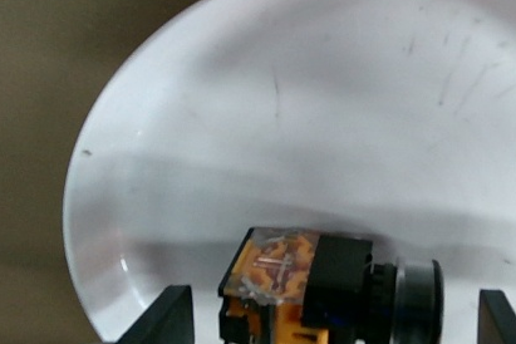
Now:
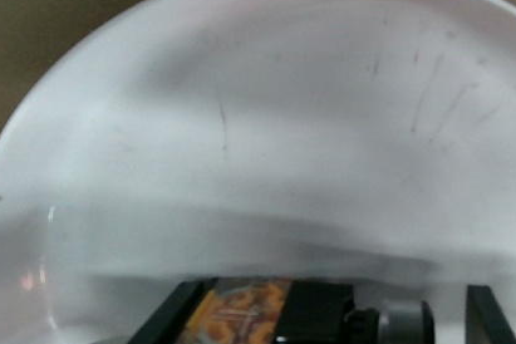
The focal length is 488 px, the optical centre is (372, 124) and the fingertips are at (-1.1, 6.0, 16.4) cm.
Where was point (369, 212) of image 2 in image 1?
[397, 176]
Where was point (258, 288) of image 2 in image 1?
[289, 239]
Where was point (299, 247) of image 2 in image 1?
[330, 206]
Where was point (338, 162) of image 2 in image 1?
[373, 130]
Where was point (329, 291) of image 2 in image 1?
[353, 246]
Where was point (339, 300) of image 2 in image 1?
[362, 254]
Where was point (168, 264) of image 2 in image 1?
[222, 218]
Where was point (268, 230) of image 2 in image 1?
[308, 189]
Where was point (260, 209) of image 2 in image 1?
[303, 170]
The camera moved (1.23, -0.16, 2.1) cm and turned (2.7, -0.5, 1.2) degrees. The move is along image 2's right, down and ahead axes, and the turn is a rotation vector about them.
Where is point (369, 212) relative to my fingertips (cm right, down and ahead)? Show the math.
In image 1: (397, 176)
Lens distortion: small
With the camera's turn undone = (397, 176) rotated by (-2.7, 0.5, -1.2) degrees = (403, 199)
Parallax in x = 403 - 369 = 34 px
Pixels from centre = 403 - 372 = 31 px
Depth = (focal length · move right - pixels from centre · move ahead) / parallax = (488 · 1.23 - 31 · 2.1) / 34 = (600.24 - 65.1) / 34 = 535.14 / 34 = 15.7 cm
Right of the camera = (x - centre x) · depth / focal length = (369 - 372) · 15.7 / 488 = -0.1 cm
Down from the camera = (y - centre y) · depth / focal length = (212 - 124) · 15.7 / 488 = 2.8 cm
Offset = (right, down, depth) - fingertips = (-0.1, 2.8, 15.7) - (-1.1, 6.0, 16.4) = (1.0, -3.2, -0.7) cm
Between the fingers? no
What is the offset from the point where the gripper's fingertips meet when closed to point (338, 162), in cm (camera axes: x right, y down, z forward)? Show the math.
In image 1: (373, 130)
Lens distortion: small
With the camera's turn undone = (373, 130) rotated by (-2.7, 0.5, -1.2) degrees = (378, 153)
Parallax in x = 378 - 338 = 40 px
Pixels from centre = 378 - 372 = 6 px
Depth = (focal length · move right - pixels from centre · move ahead) / parallax = (488 · 1.23 - 6 · 2.1) / 40 = (600.24 - 12.6) / 40 = 587.64 / 40 = 14.7 cm
Right of the camera = (x - centre x) · depth / focal length = (338 - 372) · 14.7 / 488 = -1.0 cm
Down from the camera = (y - centre y) · depth / focal length = (162 - 124) · 14.7 / 488 = 1.1 cm
Offset = (right, down, depth) - fingertips = (-1.0, 1.1, 14.7) - (-1.1, 6.0, 16.4) = (0.1, -4.9, -1.7) cm
Between the fingers? no
